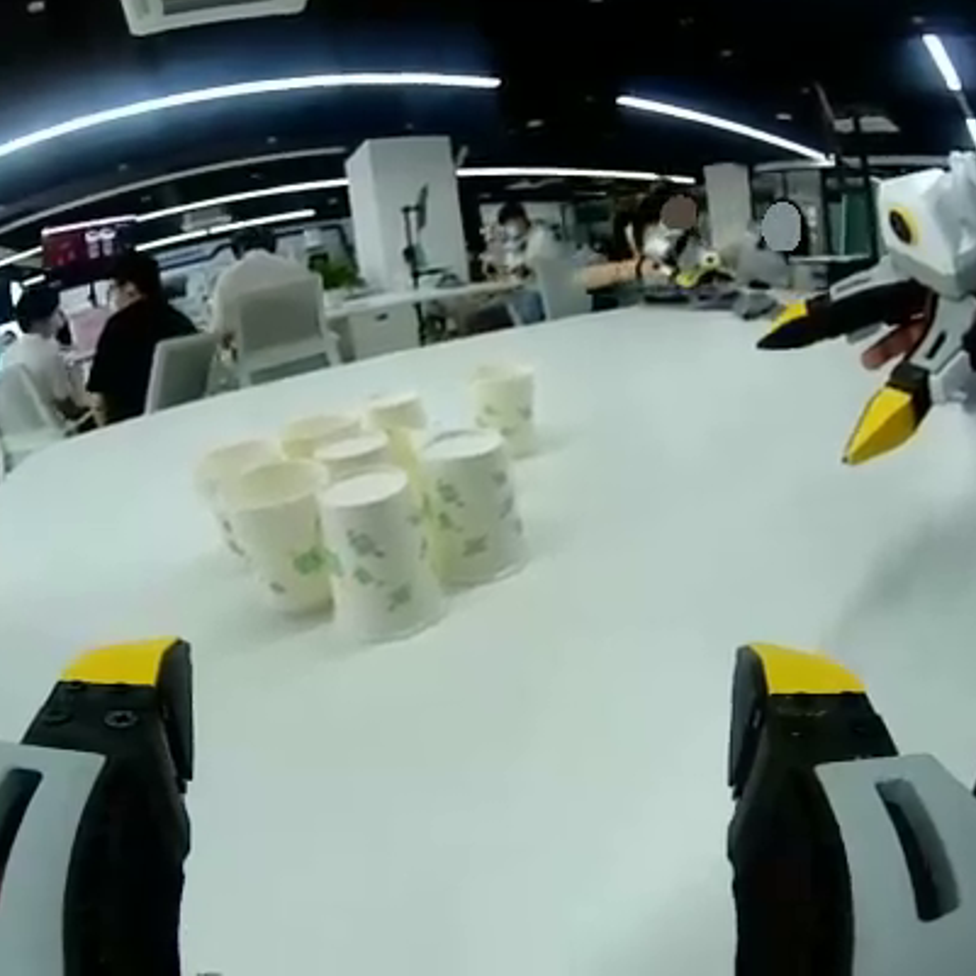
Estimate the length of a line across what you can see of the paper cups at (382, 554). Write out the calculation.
Actual span ~ 4.8 cm
Edges: (338, 564), (423, 545)
Span in the image = sqrt((423 - 338)**2 + (564 - 545)**2) = 87 px
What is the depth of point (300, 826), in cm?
15.2
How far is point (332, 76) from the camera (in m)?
3.084
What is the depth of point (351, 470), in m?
0.306
